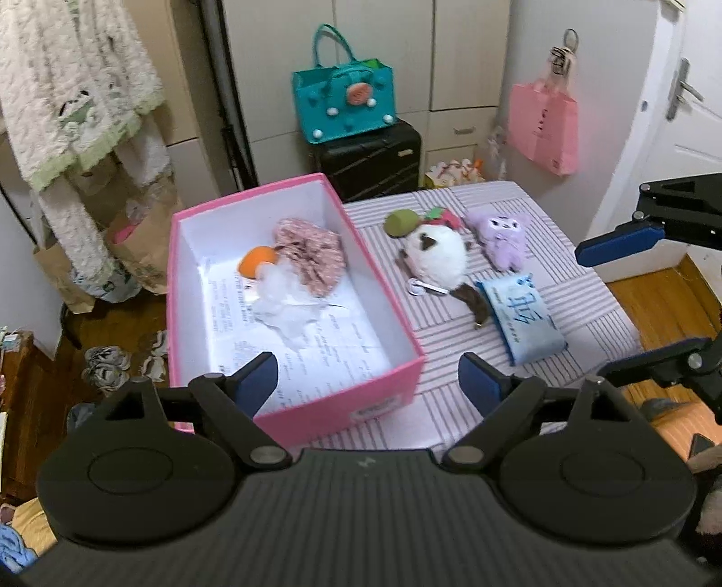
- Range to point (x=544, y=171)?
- Looks like 106.2 cm.
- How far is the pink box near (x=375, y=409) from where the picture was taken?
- The camera is 28.3 cm from the pink box near (x=375, y=409).
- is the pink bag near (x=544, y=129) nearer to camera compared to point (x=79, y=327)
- Yes.
